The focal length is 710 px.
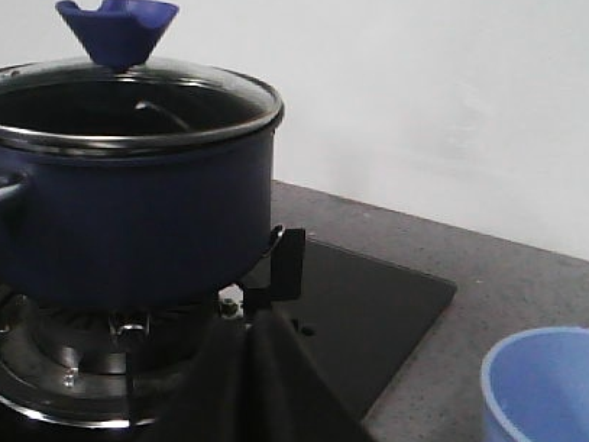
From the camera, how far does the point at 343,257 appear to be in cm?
52.9

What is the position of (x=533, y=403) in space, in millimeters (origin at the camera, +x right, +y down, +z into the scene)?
(89, 67, 277)

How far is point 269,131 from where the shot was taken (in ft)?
1.162

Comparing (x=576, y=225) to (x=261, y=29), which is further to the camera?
(x=261, y=29)

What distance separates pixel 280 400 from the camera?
0.087m

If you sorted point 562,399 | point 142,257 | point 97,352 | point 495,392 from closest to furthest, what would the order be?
1. point 495,392
2. point 562,399
3. point 142,257
4. point 97,352

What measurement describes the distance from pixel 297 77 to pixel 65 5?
30.9cm

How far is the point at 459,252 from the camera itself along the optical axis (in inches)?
21.72

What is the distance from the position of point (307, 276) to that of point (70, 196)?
230 millimetres

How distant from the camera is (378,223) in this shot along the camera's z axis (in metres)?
0.592

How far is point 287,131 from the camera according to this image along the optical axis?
2.118 feet

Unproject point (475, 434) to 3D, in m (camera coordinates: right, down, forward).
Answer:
(0.092, 0.108, 0.379)

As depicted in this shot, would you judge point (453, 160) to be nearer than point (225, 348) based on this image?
No

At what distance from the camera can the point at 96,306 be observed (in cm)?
32.8

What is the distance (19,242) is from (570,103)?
0.395 m

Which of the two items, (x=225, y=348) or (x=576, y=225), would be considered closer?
(x=225, y=348)

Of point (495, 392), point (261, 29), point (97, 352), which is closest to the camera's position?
point (495, 392)

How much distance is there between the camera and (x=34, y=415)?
1.151 ft

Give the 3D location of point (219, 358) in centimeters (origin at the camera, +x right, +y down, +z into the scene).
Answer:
(-1.0, 1.8, 9.7)

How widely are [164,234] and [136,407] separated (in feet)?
0.311

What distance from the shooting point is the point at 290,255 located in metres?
0.428

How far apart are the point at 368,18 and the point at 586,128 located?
18.5 cm

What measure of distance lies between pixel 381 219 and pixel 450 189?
62 mm
